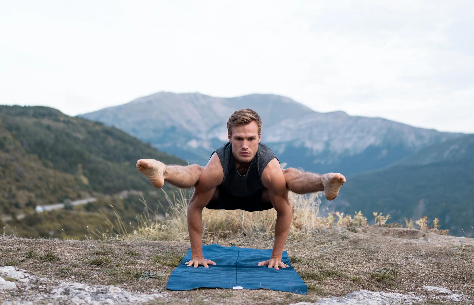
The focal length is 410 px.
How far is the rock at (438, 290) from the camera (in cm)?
372.3
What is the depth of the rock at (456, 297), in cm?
344.5
